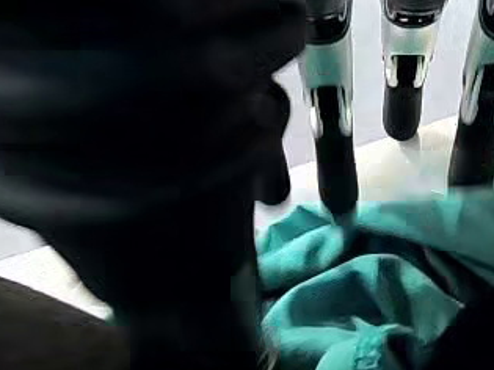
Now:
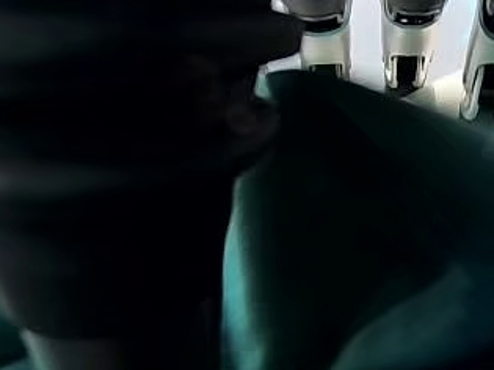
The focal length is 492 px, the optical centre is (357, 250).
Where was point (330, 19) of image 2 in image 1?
on the gripper
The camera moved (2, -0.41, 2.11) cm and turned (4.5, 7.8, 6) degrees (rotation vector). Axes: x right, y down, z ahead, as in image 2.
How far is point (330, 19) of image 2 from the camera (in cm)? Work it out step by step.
Match in image 1: it moves with the camera, so can't triangulate
Estimated depth ≈ 13.0 cm
